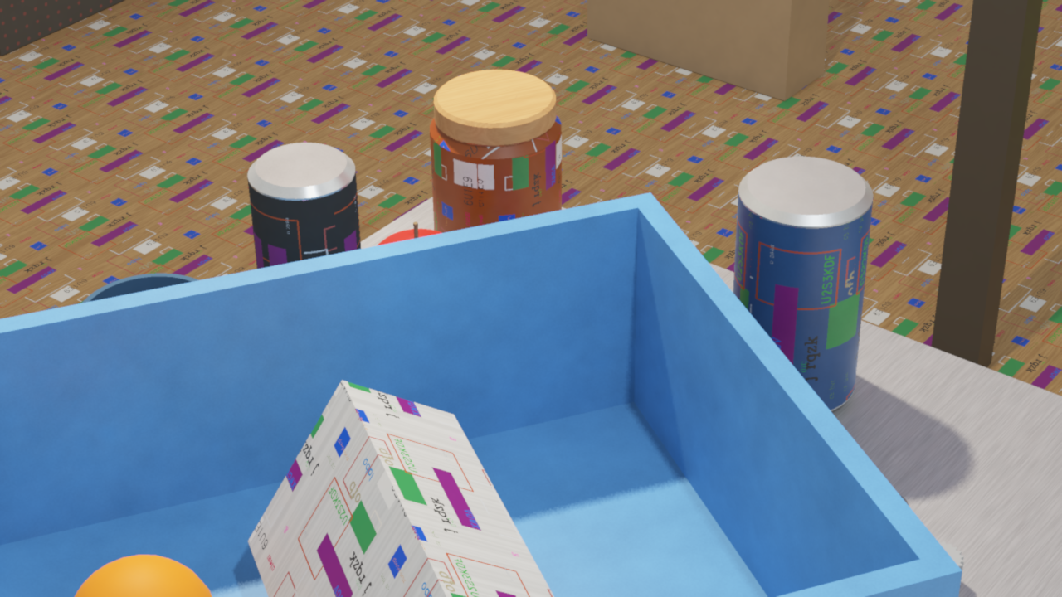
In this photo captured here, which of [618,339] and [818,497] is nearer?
[818,497]

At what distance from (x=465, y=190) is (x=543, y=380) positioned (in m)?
0.161

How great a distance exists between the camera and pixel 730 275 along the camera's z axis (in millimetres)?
1128

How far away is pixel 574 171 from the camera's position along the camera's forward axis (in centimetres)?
305.9

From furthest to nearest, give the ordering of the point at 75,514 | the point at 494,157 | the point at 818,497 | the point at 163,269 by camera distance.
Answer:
the point at 163,269, the point at 494,157, the point at 75,514, the point at 818,497

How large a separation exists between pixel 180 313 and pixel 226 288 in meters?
0.024

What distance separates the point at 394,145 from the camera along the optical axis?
313.6 centimetres

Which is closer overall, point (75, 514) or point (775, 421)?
point (775, 421)

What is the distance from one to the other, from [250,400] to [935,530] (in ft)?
1.090

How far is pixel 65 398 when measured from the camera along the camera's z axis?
902mm

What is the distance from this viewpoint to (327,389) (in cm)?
95.0

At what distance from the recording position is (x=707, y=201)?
2976mm

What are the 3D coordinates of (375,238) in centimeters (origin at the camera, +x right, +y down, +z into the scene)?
(-9.2, -3.6, 116.7)

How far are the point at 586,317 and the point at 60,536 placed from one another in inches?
10.84

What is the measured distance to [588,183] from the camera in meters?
3.027

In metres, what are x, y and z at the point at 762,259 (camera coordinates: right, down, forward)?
(0.113, -0.019, 0.966)

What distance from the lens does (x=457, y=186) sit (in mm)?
1111
